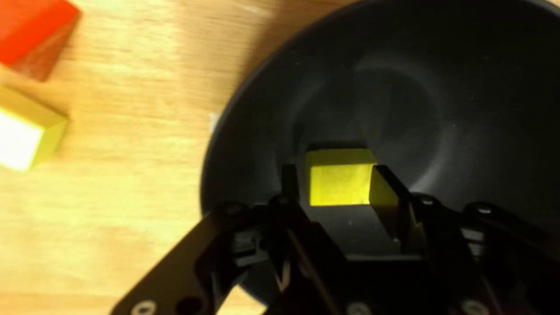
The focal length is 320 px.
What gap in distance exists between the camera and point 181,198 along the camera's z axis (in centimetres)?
20.9

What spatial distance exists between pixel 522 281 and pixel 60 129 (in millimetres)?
217

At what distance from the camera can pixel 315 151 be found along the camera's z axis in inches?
7.23

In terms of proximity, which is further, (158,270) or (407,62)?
(407,62)

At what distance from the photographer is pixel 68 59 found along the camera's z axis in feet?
0.535

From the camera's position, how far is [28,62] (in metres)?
0.136

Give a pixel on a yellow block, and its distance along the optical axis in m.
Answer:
(341, 184), 0.175 m

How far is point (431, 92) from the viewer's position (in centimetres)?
17.0

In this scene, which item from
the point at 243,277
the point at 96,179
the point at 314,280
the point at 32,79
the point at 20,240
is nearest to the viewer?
the point at 314,280

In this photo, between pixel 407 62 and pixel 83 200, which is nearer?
pixel 407 62

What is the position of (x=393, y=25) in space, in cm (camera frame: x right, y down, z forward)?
(4.7, -5.6, 13.4)

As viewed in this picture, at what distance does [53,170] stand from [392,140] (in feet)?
0.669

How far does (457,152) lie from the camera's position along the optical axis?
0.184m

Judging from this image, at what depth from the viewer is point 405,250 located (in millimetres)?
129

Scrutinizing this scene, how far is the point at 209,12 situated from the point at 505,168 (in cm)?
17.1

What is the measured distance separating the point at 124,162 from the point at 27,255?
113mm

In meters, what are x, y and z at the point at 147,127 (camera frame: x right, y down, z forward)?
(-0.077, -0.018, 0.184)

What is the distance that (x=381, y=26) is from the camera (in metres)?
0.132
